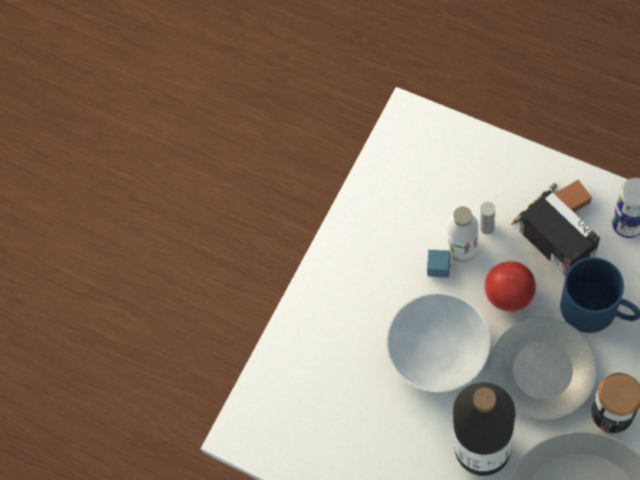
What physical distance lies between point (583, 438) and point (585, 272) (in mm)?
269

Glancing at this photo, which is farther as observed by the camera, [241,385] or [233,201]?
[233,201]

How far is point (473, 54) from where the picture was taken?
10.431 feet

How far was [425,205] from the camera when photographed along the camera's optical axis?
86.18 inches

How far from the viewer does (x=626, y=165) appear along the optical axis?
9.931 ft

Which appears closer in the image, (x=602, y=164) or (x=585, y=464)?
(x=585, y=464)

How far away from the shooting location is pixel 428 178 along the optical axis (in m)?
2.207

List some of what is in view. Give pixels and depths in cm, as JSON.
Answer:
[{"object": "bottle", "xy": [463, 235], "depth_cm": 204.3}, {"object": "mug", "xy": [594, 294], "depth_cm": 209.5}]

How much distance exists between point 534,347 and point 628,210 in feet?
0.869

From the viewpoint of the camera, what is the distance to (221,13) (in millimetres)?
3303

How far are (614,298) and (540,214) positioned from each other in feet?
0.601

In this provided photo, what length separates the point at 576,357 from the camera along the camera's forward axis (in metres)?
2.055

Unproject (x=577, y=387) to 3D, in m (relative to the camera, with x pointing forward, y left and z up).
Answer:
(2.035, -0.407, -0.233)

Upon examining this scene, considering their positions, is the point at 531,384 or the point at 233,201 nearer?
the point at 531,384

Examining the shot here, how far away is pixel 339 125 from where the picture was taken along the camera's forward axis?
3.148m

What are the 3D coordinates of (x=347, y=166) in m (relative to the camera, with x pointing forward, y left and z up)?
(3.105, -0.066, 0.177)

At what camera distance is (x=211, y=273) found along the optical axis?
3.041 meters

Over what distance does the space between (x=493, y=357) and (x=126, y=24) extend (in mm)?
1659
